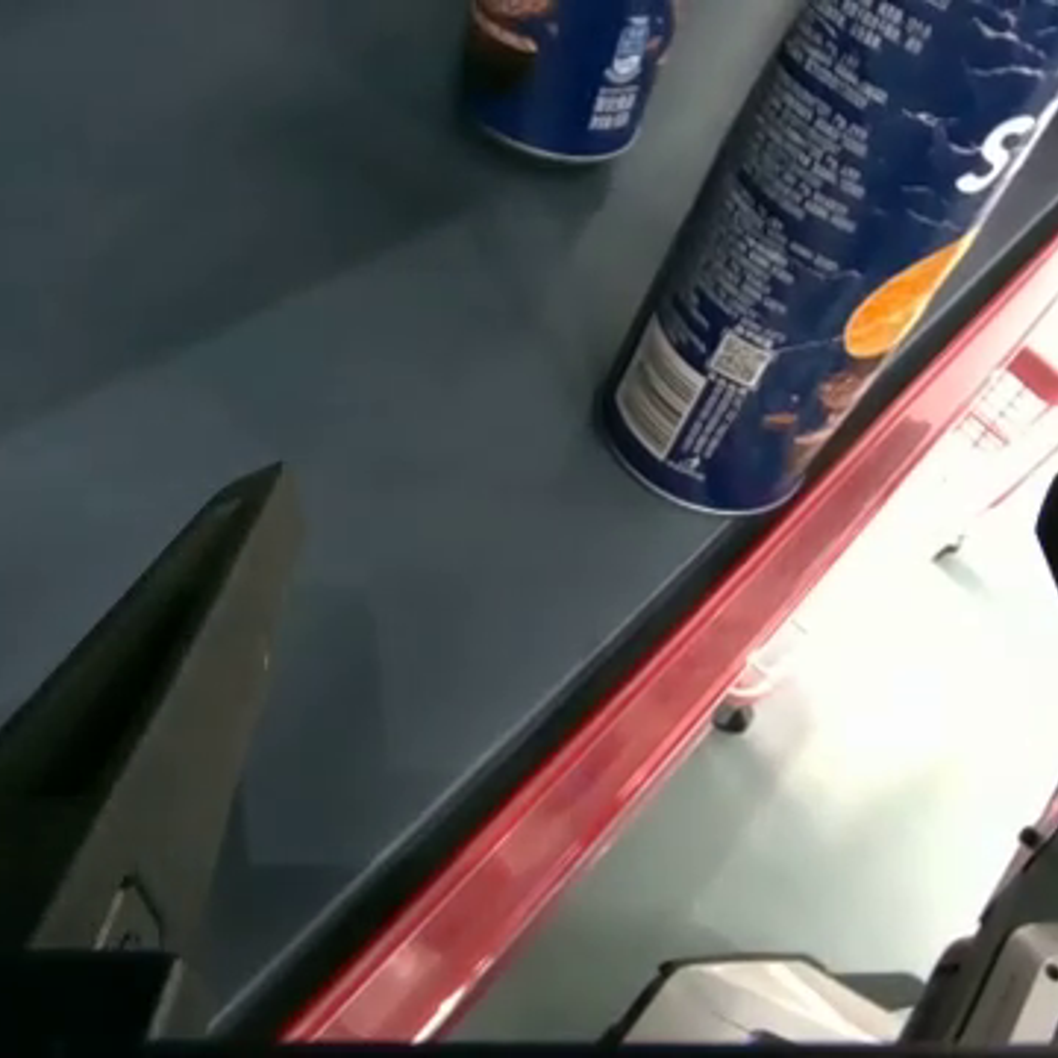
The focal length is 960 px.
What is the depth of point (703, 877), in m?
1.186
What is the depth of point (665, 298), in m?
0.242
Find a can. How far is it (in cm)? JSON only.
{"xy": [909, 98], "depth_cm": 18.2}
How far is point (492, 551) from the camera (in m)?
0.240
